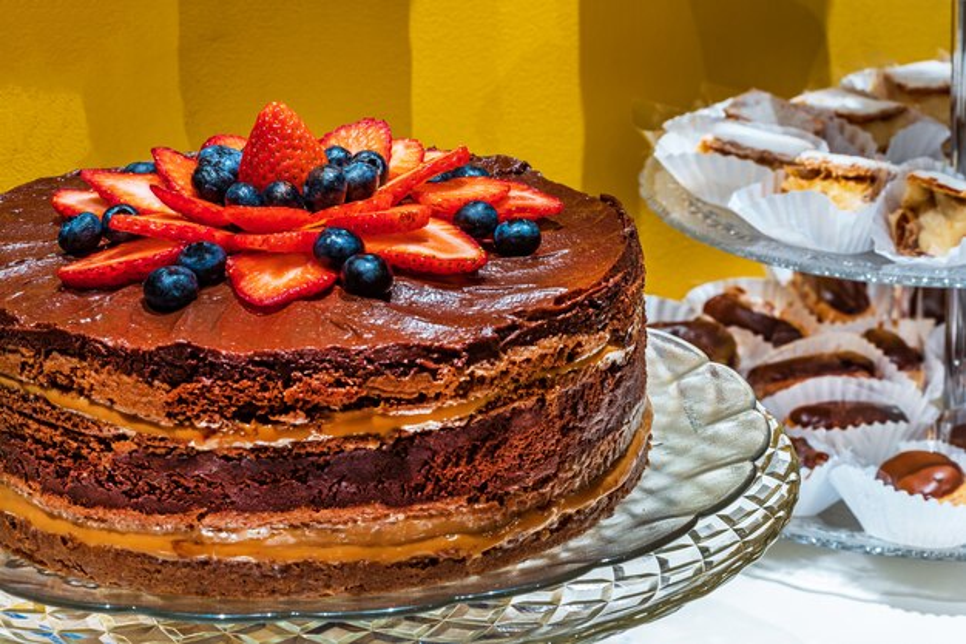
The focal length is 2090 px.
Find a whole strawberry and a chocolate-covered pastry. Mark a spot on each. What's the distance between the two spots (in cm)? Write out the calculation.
Whole strawberry: pixel (280, 149), depth ~ 77.6 cm
Chocolate-covered pastry: pixel (809, 369), depth ~ 104.1 cm
Offset in the image plane ~ 25.3 cm
Depth offset = 104.1 - 77.6 = 26.5 cm
Straight-line distance = sqrt(offset in the image plane**2 + depth offset**2) = sqrt(25.3**2 + 26.5**2) = 36.6 cm
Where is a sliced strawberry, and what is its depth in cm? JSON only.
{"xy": [119, 264], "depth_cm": 74.5}
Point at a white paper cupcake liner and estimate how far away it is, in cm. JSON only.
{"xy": [835, 346], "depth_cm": 108.3}
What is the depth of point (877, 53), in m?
1.229
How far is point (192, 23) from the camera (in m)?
0.988
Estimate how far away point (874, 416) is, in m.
1.008
